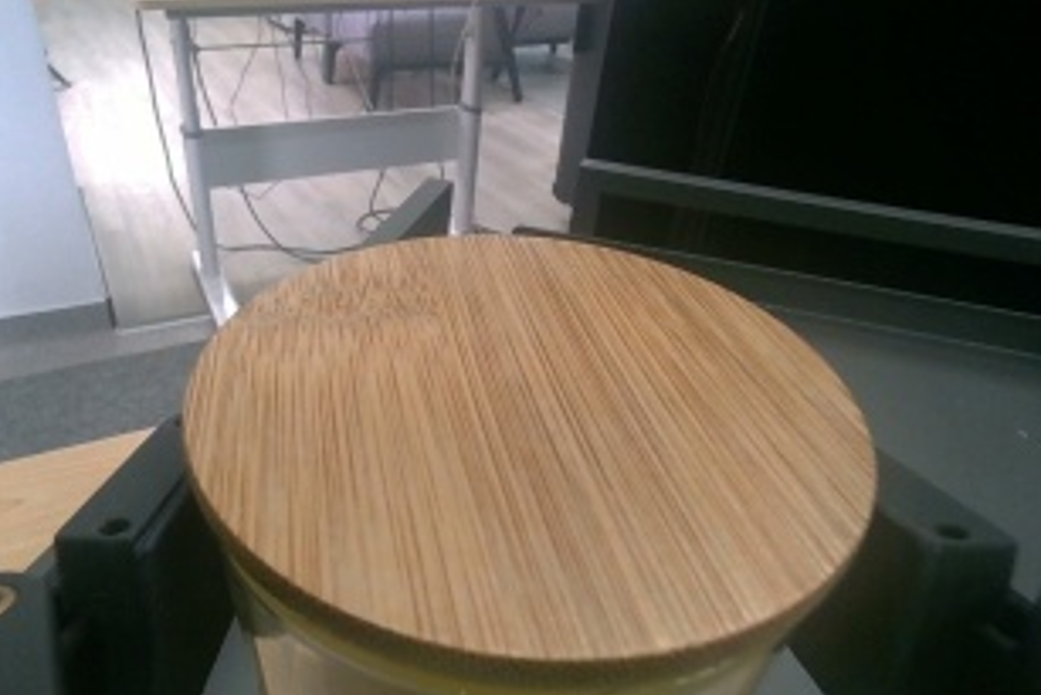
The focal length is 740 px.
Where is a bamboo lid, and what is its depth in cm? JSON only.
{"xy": [534, 459], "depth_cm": 6.7}
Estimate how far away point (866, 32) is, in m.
1.078
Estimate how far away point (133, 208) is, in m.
2.378
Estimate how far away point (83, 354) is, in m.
1.667
